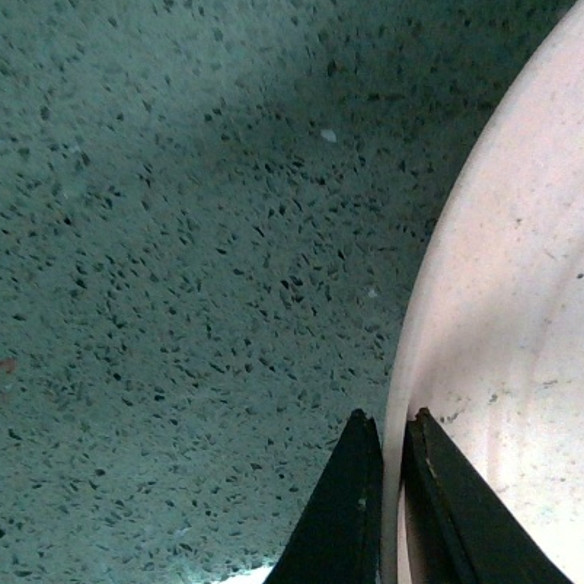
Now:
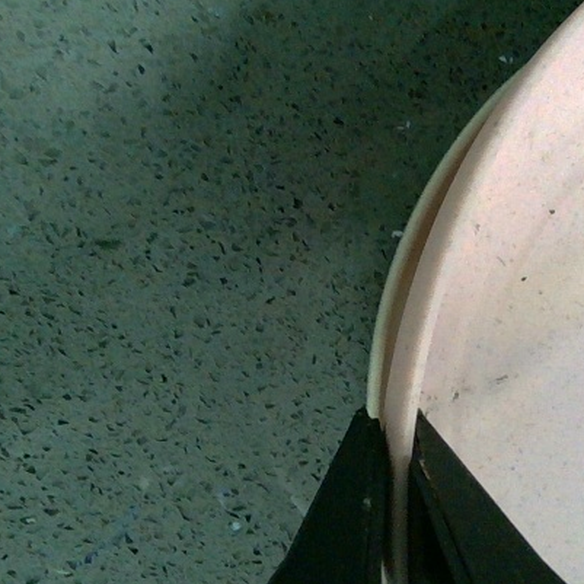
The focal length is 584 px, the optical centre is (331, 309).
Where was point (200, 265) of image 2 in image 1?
out of view
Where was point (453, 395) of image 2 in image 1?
moved
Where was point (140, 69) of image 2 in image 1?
out of view
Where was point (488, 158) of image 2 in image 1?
moved
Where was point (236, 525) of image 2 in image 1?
out of view
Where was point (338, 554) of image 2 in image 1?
on the gripper
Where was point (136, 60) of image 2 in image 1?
out of view
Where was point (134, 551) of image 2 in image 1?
out of view
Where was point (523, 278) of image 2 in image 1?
moved
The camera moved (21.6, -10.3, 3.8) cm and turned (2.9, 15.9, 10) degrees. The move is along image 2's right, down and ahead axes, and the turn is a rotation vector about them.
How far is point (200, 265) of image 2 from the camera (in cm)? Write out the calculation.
Same point in image 1: out of view, so can't triangulate
Depth ~ 15.7 cm
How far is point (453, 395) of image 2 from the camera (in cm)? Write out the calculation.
Same point in image 1: it moved, so can't triangulate
Depth ~ 12.0 cm
